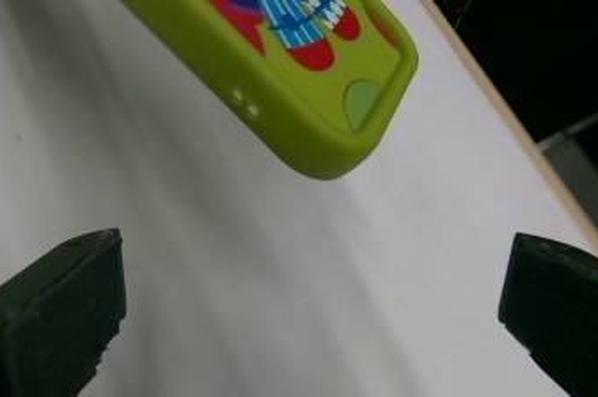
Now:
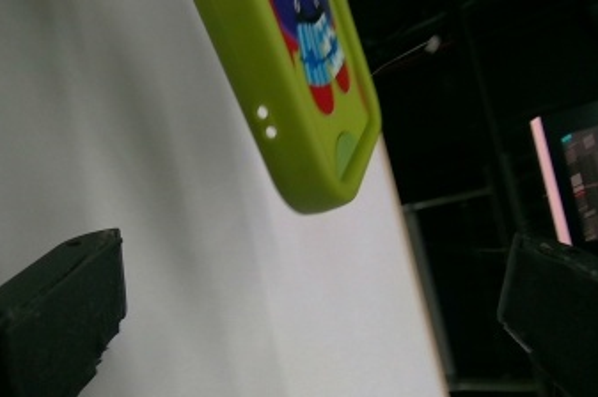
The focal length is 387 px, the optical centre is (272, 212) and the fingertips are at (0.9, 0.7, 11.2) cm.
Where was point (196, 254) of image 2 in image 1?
[274, 253]
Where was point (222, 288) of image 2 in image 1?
[314, 279]
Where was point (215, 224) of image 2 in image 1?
[291, 219]
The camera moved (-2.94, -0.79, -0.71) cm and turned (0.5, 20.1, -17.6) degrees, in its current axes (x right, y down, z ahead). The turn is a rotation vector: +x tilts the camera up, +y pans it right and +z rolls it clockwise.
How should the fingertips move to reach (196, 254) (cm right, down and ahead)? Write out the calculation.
Match in image 1: (274, 253)
Lens distortion: small
Without the rotation = (274, 253) rotated by (-0.5, -20.1, 17.6) degrees = (120, 236)
Shift in x = 120 − 196 = -76 px
Pixels from centre = 120 − 272 = -152 px
Depth = (focal length × move right − pixels from centre × move ahead) ÷ shift = (387 × (-2.94) − (-152) × (-0.71)) ÷ (-76) = (-1137.78 − 107.92) ÷ (-76) = -1245.7 ÷ (-76) = 16.4 cm
Right of the camera = (x − centre x) × depth ÷ focal length = (196 − 272) × 16.4 ÷ 387 = -3.2 cm
Down from the camera = (y − centre y) × depth ÷ focal length = (254 − 212) × 16.4 ÷ 387 = 1.8 cm
From the fingertips = (right, down, depth) − fingertips = (-3.2, 1.8, 16.4) − (0.9, 0.7, 11.2) = (-4.1, 1.1, 5.2) cm
Between the fingers? no
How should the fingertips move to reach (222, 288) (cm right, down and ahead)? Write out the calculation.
Match in image 1: (314, 279)
Lens distortion: small
Without the rotation = (314, 279) rotated by (-0.5, -20.1, 17.6) degrees = (154, 273)
Shift in x = 154 − 222 = -68 px
Pixels from centre = 154 − 272 = -118 px
Depth = (focal length × move right − pixels from centre × move ahead) ÷ shift = (387 × (-2.94) − (-118) × (-0.71)) ÷ (-68) = (-1137.78 − 83.78) ÷ (-68) = -1221.56 ÷ (-68) = 18.0 cm
Right of the camera = (x − centre x) × depth ÷ focal length = (222 − 272) × 18.0 ÷ 387 = -2.3 cm
Down from the camera = (y − centre y) × depth ÷ focal length = (288 − 212) × 18.0 ÷ 387 = 3.5 cm
From the fingertips = (right, down, depth) − fingertips = (-2.3, 3.5, 18.0) − (0.9, 0.7, 11.2) = (-3.2, 2.8, 6.8) cm
Between the fingers? no
